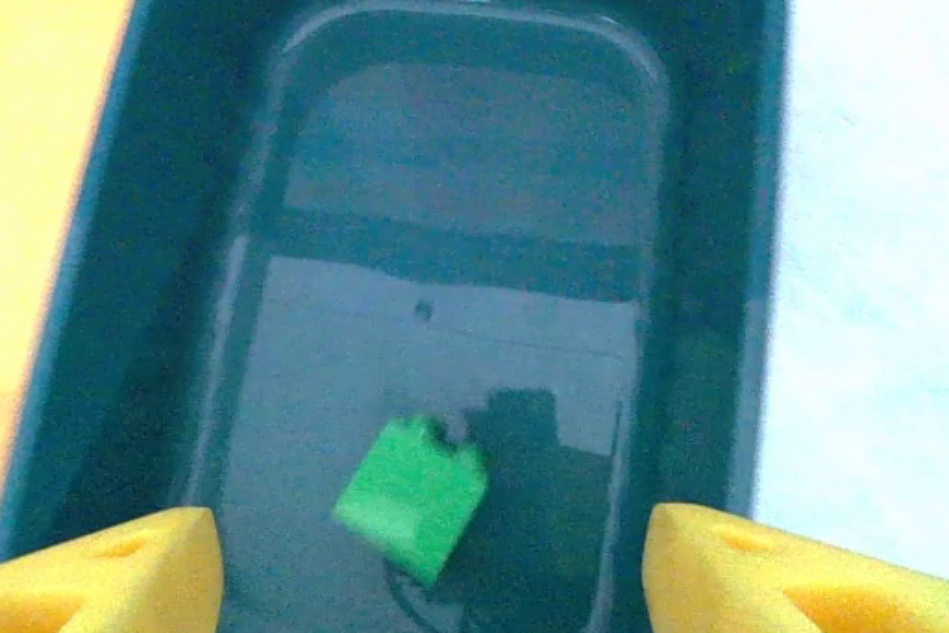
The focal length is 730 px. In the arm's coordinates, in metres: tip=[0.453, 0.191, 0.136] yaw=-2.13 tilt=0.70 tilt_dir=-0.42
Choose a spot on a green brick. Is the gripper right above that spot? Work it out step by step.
Green brick: pixel (413, 496)
Where the gripper would land: (475, 494)
Error right in the image ≈ -0.016 m
Error up in the image ≈ -0.001 m
Image right, in the arm's axes = (cos(yaw), sin(yaw)) = (cos(-2.13), sin(-2.13)) = (-0.531, -0.848)
Image up, in the arm's axes = (-sin(yaw), cos(yaw)) = (0.848, -0.531)
Move = error right * image right + error up * image up = -0.016 * (-0.531, -0.848) + (-0.001) * (0.848, -0.531) = (0.008, 0.014) m
Goal = tip + move = (0.453, 0.191) + (0.008, 0.014) = (0.461, 0.205) m
Length of the move = sqrt(0.008^2 + 0.014^2) = 0.016 m
Lined up (within 0.02 m)? 0.016 < 0.02, so yes
